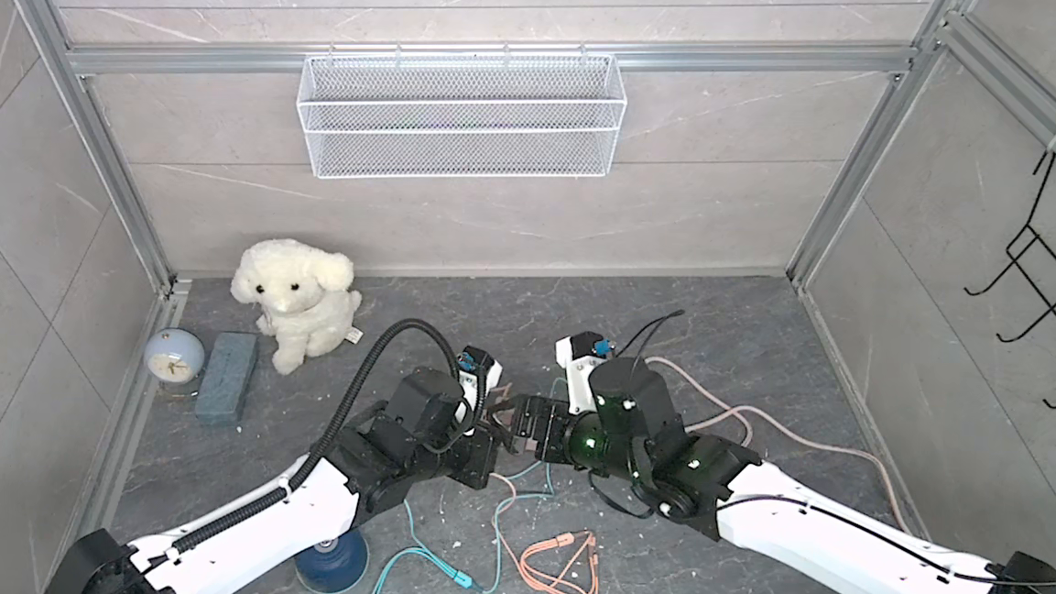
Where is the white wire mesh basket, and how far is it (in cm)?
(369, 126), 95.6 cm
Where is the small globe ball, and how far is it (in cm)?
(174, 356), 102.2 cm
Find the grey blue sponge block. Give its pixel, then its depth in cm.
(231, 363), 106.7 cm
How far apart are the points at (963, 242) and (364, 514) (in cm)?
87.5
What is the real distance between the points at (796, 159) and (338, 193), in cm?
75.6
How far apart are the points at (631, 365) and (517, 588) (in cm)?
39.0
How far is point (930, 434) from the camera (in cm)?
96.6
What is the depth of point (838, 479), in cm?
97.5
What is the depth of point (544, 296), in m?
1.200
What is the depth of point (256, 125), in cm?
103.2
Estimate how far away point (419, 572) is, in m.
0.886
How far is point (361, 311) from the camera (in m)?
1.160
